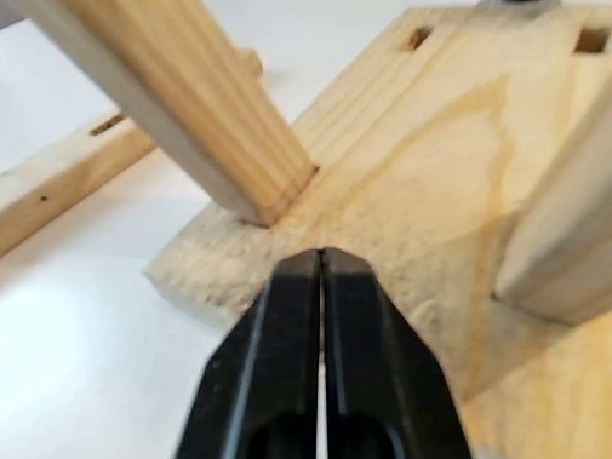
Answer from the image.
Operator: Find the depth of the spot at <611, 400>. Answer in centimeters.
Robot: The camera is 7.5 centimeters from the spot at <611, 400>.
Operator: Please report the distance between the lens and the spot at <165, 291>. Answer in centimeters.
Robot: Roughly 13.3 centimeters from the viewpoint.
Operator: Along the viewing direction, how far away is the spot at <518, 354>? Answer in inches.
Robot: Approximately 3.3 inches.
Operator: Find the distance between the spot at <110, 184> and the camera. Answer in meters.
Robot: 0.214 meters, roughly.
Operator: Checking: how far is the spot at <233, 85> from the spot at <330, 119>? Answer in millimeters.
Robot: They're about 67 millimeters apart.
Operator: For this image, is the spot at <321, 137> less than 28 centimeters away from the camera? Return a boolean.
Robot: true
